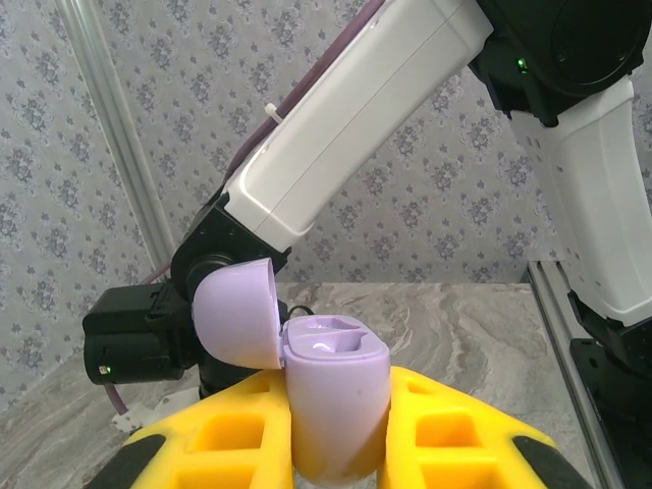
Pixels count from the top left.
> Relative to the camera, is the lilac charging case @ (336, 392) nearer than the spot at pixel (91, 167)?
yep
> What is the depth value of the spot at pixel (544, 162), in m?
0.279
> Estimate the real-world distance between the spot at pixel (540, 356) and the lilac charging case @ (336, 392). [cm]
50.3
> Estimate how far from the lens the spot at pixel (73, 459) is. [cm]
45.0
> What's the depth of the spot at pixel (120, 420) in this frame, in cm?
48.7
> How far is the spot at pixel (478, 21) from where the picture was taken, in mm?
220
